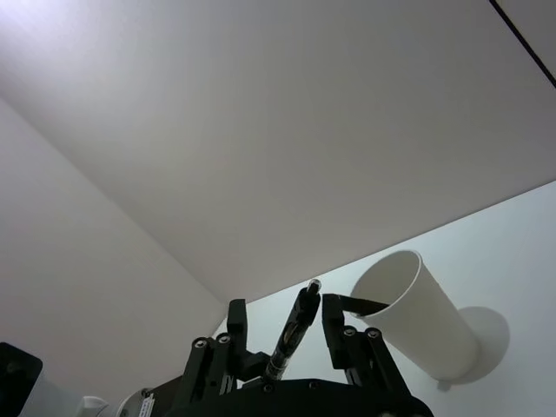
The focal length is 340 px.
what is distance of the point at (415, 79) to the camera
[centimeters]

Close to 45 cm.

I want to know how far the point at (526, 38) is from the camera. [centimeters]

Looks like 37 cm.

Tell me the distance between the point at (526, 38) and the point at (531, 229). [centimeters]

My estimate is 22 cm.

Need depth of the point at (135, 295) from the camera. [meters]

0.90 m or so.

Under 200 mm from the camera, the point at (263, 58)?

no

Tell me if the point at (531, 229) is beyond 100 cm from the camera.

no

